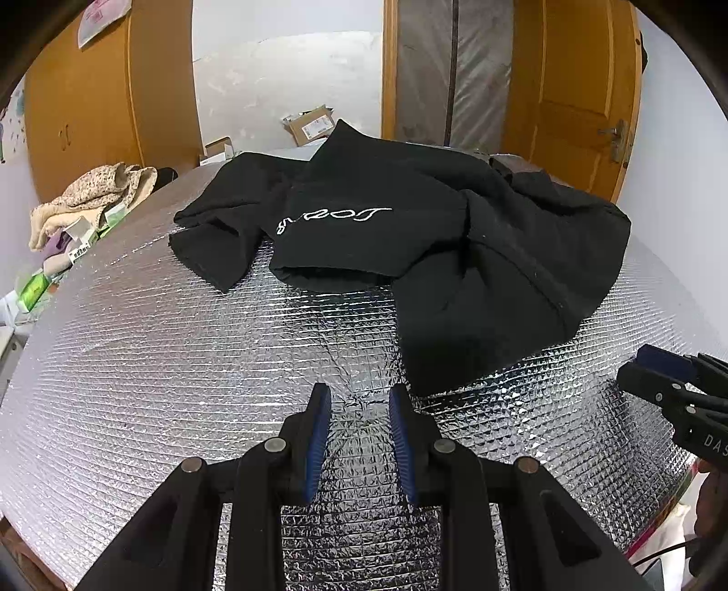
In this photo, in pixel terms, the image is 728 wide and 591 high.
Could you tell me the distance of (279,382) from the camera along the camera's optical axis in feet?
0.46

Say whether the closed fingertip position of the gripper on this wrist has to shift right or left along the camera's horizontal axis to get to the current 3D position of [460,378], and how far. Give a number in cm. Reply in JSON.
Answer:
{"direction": "right", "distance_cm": 5.2}

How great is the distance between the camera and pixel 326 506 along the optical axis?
0.10 meters

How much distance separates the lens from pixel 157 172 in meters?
0.58

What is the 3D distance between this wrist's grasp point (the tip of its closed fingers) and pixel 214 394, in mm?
78

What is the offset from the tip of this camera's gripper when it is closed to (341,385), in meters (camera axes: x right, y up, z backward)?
(-0.009, 0.001, -0.008)

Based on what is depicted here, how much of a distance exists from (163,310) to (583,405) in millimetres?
294

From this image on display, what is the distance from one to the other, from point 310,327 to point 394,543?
0.408 ft

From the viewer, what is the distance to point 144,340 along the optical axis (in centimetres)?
15.1

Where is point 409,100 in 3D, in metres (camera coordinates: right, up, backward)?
(0.275, 1.253, -1.223)

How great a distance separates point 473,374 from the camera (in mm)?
137

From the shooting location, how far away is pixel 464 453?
0.07 m

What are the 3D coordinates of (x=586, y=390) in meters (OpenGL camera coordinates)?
(0.144, -0.046, -0.132)

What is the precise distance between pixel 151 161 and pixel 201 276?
3.285ft

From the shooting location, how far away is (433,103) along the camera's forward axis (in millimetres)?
1243

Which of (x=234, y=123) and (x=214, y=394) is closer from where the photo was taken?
(x=214, y=394)

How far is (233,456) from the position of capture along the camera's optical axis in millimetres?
110

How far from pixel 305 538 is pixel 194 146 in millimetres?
1536

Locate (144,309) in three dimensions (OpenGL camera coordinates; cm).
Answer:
(-17.2, 0.8, -17.3)

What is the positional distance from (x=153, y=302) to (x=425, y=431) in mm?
215

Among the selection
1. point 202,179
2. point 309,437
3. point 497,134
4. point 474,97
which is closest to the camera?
point 309,437

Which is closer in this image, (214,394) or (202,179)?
(214,394)

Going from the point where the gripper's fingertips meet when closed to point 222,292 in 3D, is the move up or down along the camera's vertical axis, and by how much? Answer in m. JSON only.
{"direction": "up", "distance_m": 0.054}

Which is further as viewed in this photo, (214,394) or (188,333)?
(188,333)

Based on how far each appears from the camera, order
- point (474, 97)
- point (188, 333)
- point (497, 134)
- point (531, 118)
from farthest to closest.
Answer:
point (497, 134) → point (474, 97) → point (531, 118) → point (188, 333)

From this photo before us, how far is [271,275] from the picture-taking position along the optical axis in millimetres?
199
